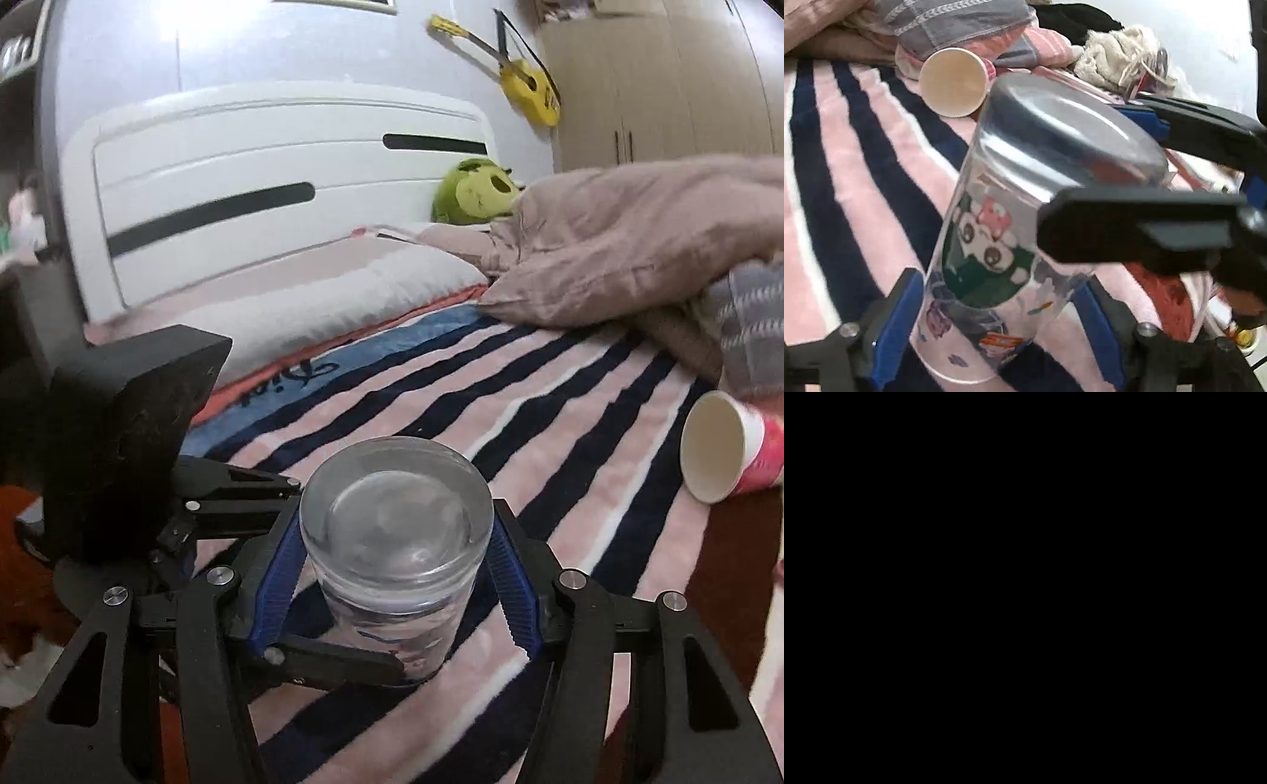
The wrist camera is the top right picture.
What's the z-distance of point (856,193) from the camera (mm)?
191 millimeters.
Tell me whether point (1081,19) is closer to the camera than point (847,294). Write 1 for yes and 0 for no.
0
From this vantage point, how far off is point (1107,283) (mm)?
209 millimeters.
